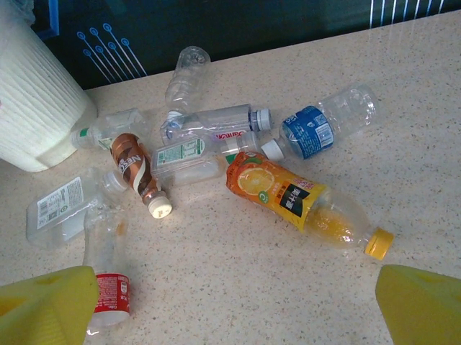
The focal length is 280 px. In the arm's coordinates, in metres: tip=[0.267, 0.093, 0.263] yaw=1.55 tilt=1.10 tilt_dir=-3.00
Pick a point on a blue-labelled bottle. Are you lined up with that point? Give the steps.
Blue-labelled bottle: pixel (324, 126)
Where the gripper would land if it went straight down: (311, 343)
Error right in the image ≈ 0.060 m
Error up in the image ≈ 0.235 m
Image right, in the arm's axes = (cos(yaw), sin(yaw)) = (cos(1.55), sin(1.55)) = (0.021, 1.000)
Image up, in the arm's axes = (-sin(yaw), cos(yaw)) = (-1.000, 0.021)
Move = error right * image right + error up * image up = 0.060 * (0.021, 1.000) + 0.235 * (-1.000, 0.021) = (-0.234, 0.065) m
Target = tip + move = (0.267, 0.093) + (-0.234, 0.065) = (0.033, 0.158) m
Length of the move = sqrt((-0.234)^2 + 0.065^2) = 0.243 m
Lined up (within 0.02 m)? 0.243 >= 0.02, so no
